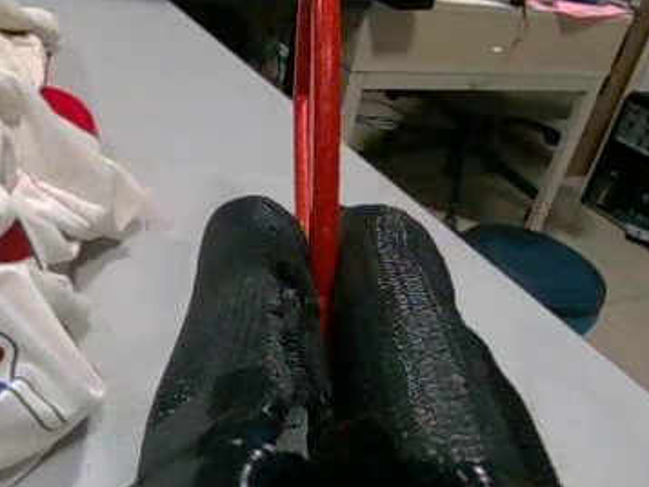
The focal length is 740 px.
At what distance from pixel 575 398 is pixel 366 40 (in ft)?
2.522

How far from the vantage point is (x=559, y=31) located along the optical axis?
1189mm

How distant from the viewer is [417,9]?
0.962 meters

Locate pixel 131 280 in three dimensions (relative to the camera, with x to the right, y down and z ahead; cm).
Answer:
(-8.9, 1.7, 33.5)

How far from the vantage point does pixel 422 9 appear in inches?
37.97

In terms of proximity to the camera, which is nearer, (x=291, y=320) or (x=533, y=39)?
(x=291, y=320)

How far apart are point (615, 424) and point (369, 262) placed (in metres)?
0.293

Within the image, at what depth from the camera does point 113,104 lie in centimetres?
50.7

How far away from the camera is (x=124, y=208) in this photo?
34.7cm

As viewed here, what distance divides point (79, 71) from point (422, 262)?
0.527 m

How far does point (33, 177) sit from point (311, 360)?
0.251 metres

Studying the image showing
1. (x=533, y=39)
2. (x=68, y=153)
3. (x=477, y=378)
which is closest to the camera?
(x=477, y=378)

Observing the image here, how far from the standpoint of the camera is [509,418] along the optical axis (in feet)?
0.217

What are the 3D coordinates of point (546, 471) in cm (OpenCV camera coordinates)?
(1.8, 1.9, 6.6)

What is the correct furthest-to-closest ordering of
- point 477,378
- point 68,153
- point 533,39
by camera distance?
point 533,39 → point 68,153 → point 477,378

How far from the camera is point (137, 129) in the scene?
0.480m

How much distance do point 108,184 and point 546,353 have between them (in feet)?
0.732

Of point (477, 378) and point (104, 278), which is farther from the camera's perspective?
point (104, 278)

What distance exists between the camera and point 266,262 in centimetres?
7.4

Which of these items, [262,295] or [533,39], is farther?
[533,39]

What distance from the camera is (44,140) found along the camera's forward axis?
29.1cm

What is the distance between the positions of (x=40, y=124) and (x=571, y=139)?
4.028 ft

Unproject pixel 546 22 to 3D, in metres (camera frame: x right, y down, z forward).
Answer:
(0.342, -0.344, 1.163)
